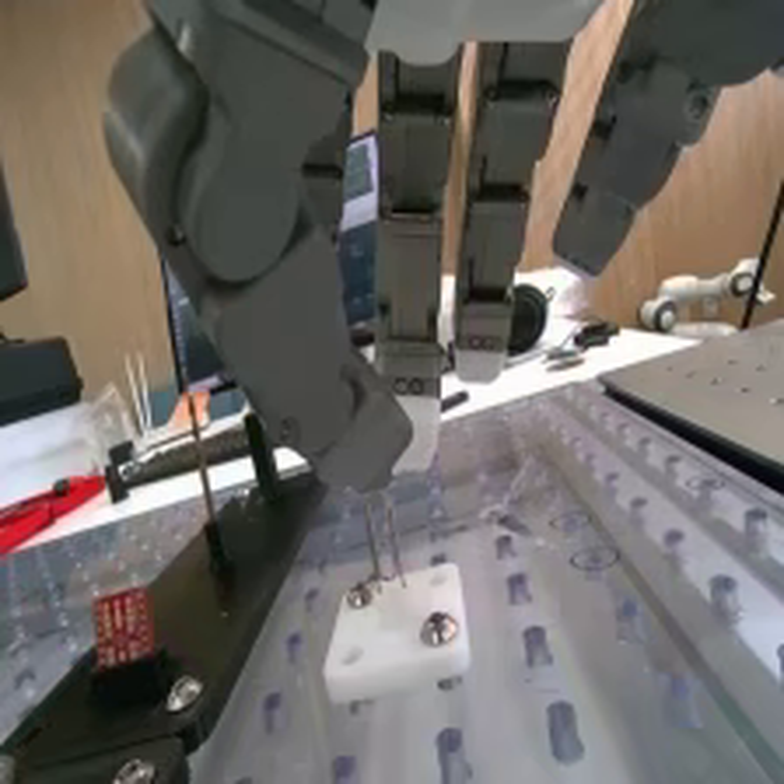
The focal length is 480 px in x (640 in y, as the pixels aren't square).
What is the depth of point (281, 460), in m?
0.722
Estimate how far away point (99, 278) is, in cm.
281.5
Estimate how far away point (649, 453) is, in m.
0.207
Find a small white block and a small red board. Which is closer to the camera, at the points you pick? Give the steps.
Small white block: pixel (376, 649), depth ≈ 13.0 cm
Small red board: pixel (124, 621), depth ≈ 15.2 cm
Comparison: 13.0 < 15.2
Answer: small white block
